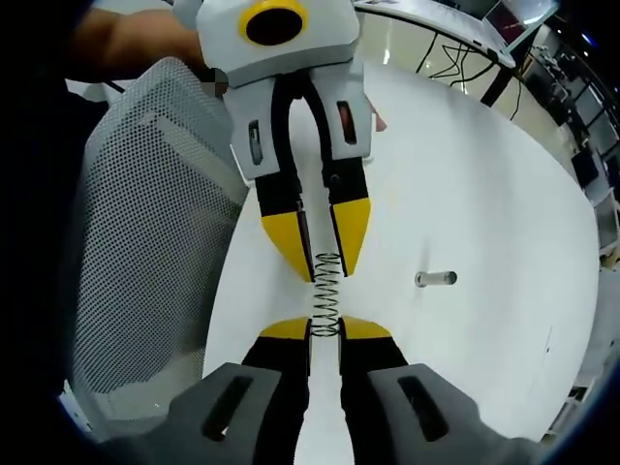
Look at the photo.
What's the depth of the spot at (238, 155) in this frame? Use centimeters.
10.4 centimeters

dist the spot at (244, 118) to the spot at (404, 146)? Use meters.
0.212 meters

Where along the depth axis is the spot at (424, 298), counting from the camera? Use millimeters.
188 millimeters

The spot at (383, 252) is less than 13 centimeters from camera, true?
no

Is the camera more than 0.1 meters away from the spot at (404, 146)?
yes

